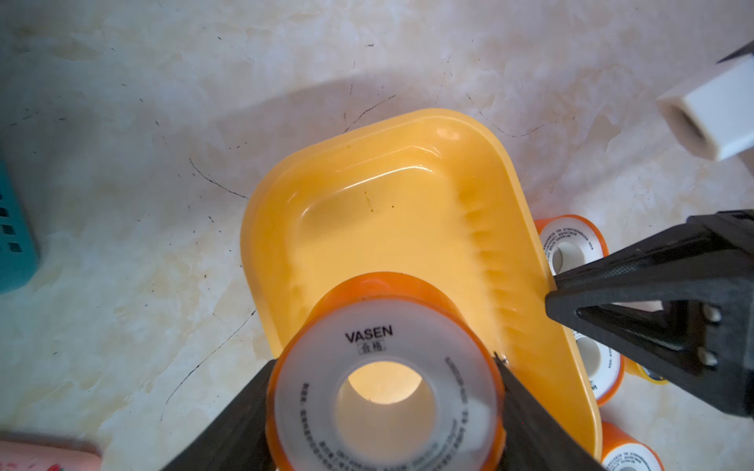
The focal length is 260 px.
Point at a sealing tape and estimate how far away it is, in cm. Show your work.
Location: (320, 424)
Opposite edges: (272, 371), (498, 371)
Size in the image = 498 - 272 = 226 px
Physical size: about 5.8 cm
Distance from the camera = focal length * physical size / size in the image = 260 * 5.8 / 226 = 6.7 cm
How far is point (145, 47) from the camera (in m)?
0.185
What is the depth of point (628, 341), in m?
0.134
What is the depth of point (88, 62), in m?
0.178
